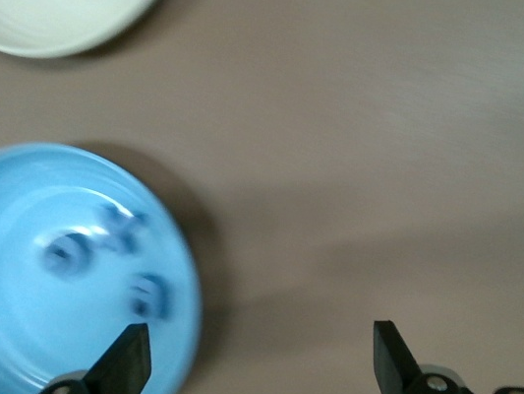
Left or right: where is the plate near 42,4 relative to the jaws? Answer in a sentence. The plate near 42,4 is positioned to the gripper's left.
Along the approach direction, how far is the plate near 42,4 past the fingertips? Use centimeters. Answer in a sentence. The forward offset of the plate near 42,4 from the gripper's fingertips along the gripper's axis is 11.2 centimeters.
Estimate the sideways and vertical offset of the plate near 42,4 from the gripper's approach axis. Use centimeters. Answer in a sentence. To line the gripper up with the plate near 42,4 in its own frame, it should move 15.3 centimeters left and 17.2 centimeters up.
